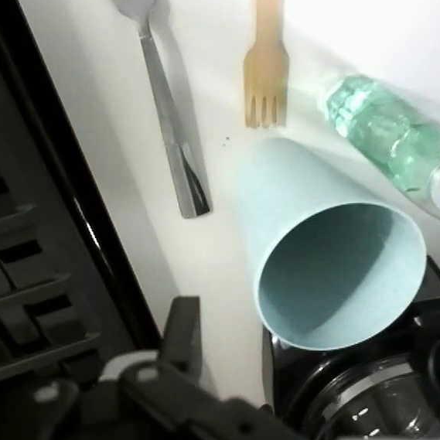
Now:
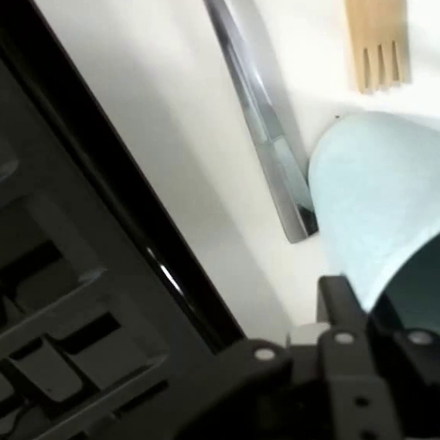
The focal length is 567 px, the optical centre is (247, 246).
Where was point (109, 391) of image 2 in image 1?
[22, 290]
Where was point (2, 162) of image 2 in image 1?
out of view
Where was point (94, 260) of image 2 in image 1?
[30, 197]
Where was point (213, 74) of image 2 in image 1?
[142, 90]
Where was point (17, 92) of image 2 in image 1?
out of view
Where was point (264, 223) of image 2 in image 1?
[162, 200]
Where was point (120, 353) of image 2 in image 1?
[38, 269]
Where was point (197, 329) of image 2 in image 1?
[95, 262]
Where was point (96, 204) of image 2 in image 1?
[38, 162]
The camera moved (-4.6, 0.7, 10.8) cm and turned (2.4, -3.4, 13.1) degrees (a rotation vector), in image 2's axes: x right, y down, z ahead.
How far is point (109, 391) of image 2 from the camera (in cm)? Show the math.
Same point in image 1: (22, 290)
Lens distortion: small
With the camera's turn undone = (22, 290) rotated by (-2.4, 3.4, -13.1) degrees = (77, 358)
Disparity in y = 358 − 391 = -33 px
Pixels from centre = 358 − 246 = 112 px
Depth = (focal length × move down − pixels from centre × move ahead) ÷ disparity = (567 × 0.7 − 112 × 10.8) ÷ (-33) = (396.9 − 1209.6) ÷ (-33) = -812.7 ÷ (-33) = 24.6 cm
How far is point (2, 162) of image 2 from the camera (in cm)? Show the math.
Same point in image 1: out of view, so can't triangulate
Estimated depth ≈ 19.3 cm
